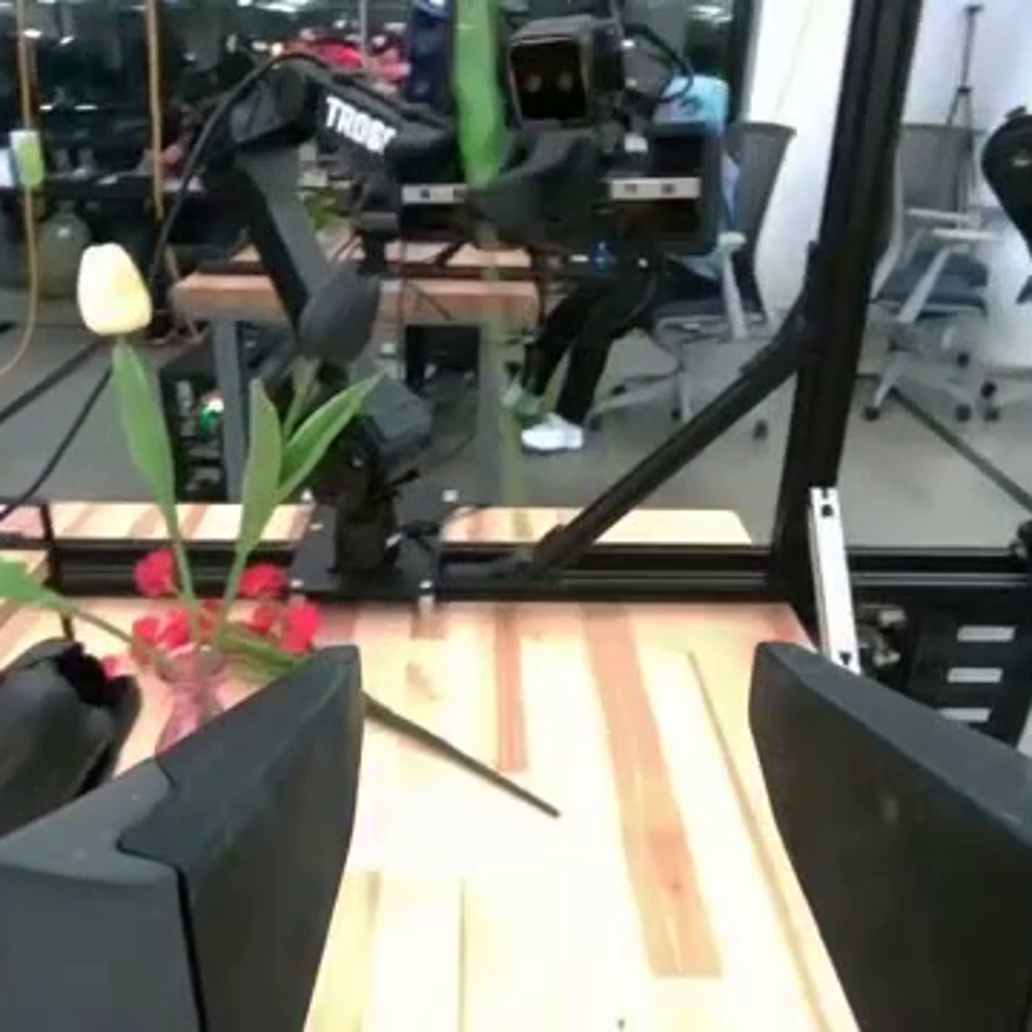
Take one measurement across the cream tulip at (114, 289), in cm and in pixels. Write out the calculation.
True size ≈ 4.4 cm
Edge pixels: (114, 245), (114, 333)
Apparent size = 333 − 245 = 88 px
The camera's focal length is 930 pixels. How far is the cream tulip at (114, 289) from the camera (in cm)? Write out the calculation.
Depth = focal length × true size ÷ apparent size = 930 × 4.4 ÷ 88 = 46.5 cm
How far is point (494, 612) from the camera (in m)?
0.77
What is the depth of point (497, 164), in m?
0.48
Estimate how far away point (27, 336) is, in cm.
441.9
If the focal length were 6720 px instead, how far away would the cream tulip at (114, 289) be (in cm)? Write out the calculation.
Depth = focal length × true size ÷ apparent size = 6720 × 4.4 ÷ 88 = 336.0 cm
